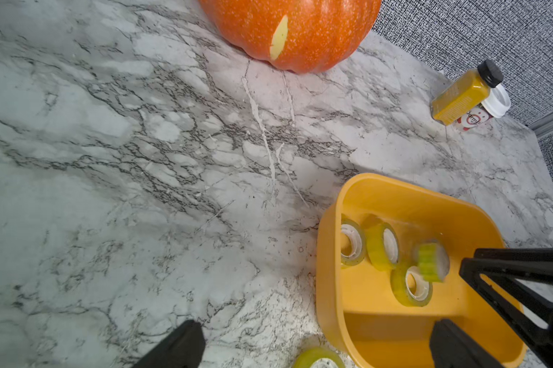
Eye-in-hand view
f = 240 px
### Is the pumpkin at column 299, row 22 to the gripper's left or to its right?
left

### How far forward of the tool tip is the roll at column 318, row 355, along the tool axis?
61 millimetres

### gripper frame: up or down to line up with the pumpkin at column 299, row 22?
up

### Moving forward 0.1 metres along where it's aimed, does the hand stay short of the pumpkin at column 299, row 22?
yes

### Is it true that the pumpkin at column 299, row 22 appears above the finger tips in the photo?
yes

